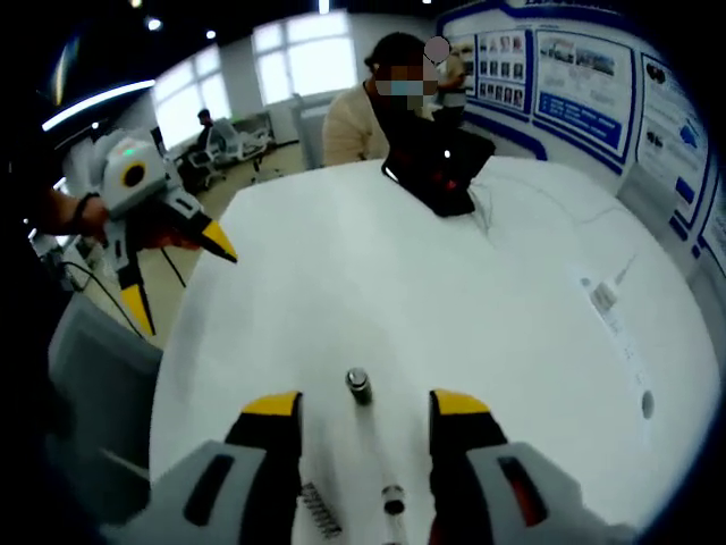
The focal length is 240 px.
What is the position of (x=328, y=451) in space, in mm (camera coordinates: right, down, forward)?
(-31, 135, 153)

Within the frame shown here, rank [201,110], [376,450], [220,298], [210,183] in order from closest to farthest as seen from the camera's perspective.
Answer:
[376,450] < [220,298] < [201,110] < [210,183]

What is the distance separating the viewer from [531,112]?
153.9 centimetres

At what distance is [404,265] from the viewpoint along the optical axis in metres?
0.285

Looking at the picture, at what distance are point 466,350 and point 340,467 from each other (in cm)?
15.1

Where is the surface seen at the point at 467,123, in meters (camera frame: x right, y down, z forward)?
(1.496, -2.344, 2.733)

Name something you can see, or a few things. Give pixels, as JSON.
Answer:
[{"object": "spring", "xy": [321, 512]}]

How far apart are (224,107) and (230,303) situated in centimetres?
453.1

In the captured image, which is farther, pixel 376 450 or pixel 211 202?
pixel 211 202

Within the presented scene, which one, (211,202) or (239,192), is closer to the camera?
(239,192)

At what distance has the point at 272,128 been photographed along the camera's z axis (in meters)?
3.328

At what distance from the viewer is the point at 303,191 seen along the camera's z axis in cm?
45.5

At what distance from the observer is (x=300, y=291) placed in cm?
27.2

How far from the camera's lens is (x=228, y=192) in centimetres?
248.8

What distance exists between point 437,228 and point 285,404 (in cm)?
30.6

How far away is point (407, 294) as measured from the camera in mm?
254

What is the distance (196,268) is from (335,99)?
2.111 ft

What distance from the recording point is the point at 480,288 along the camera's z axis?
24.9cm
